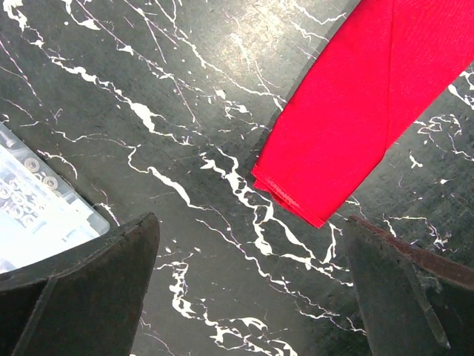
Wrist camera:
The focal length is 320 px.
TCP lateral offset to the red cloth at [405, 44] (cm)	right by 11.7
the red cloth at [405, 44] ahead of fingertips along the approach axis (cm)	15.2
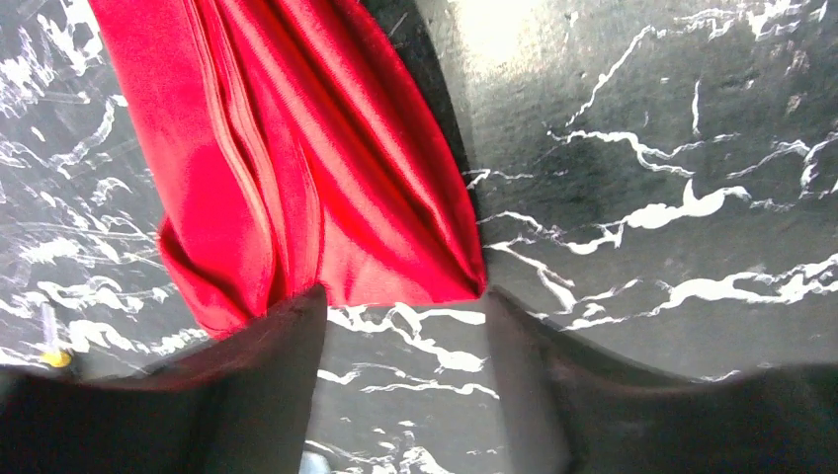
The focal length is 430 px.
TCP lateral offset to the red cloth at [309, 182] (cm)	left by 4.2
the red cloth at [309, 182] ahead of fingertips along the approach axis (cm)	5.6
